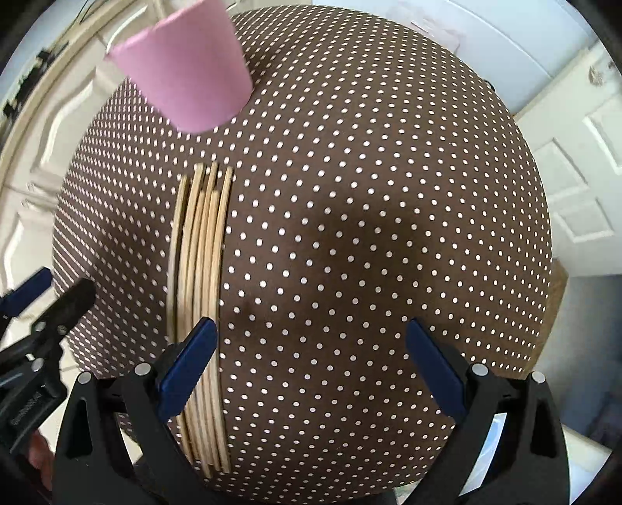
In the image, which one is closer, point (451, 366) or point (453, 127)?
point (451, 366)

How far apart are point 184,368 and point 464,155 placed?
0.696 feet

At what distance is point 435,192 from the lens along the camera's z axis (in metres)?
0.140

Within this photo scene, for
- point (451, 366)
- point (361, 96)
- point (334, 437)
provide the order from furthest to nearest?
point (361, 96) > point (334, 437) > point (451, 366)

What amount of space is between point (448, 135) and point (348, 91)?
83 millimetres

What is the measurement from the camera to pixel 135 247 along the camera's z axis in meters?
0.146

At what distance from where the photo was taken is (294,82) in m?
0.154

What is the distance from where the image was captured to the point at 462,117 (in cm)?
14.6

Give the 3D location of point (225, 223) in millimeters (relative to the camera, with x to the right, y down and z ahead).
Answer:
(-54, -19, 144)

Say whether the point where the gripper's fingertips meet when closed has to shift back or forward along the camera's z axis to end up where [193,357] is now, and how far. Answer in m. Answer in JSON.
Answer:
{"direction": "back", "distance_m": 0.047}

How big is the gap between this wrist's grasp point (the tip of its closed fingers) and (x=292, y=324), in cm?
1.5

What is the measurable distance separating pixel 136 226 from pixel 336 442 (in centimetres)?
21.4

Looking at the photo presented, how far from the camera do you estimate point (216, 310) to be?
13.7cm

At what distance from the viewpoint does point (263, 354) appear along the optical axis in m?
0.135

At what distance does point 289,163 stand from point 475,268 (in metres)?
0.144

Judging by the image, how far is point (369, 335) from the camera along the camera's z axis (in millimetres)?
134

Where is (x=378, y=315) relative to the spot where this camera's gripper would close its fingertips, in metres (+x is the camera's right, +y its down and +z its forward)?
(0.039, 0.000, 0.005)

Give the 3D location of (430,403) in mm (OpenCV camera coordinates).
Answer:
(83, 104, 126)

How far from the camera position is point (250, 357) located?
0.443 ft

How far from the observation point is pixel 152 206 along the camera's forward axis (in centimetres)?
14.8

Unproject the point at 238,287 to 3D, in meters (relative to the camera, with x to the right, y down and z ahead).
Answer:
(-0.044, 0.020, 0.139)

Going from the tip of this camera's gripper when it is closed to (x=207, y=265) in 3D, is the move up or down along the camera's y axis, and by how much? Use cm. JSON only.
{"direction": "up", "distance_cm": 2.9}

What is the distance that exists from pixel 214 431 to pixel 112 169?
23.9 centimetres

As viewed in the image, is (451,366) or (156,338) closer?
(451,366)

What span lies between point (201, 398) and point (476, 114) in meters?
0.315

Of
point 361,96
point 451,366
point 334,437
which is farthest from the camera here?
point 361,96
